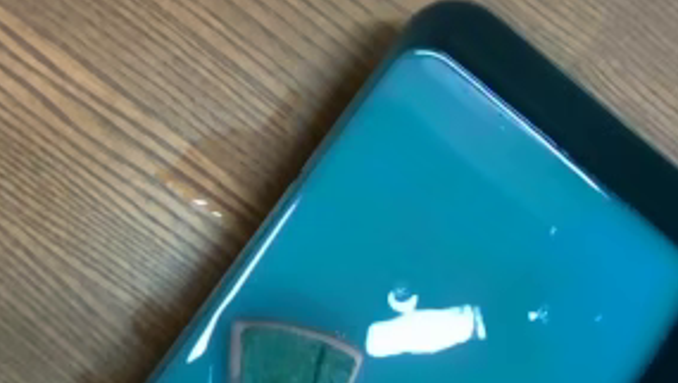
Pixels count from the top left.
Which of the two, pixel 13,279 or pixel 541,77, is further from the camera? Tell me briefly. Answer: In this photo, of pixel 13,279 and pixel 541,77, the more distant one is pixel 541,77.
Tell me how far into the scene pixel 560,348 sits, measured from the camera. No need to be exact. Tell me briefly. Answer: The distance between the lens and pixel 560,348 is 35 centimetres.
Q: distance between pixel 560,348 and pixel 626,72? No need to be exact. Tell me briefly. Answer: The direct distance between pixel 560,348 and pixel 626,72 works out to 13 centimetres.
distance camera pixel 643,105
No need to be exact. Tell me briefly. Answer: Pixel 643,105 lies at roughly 38 centimetres from the camera.
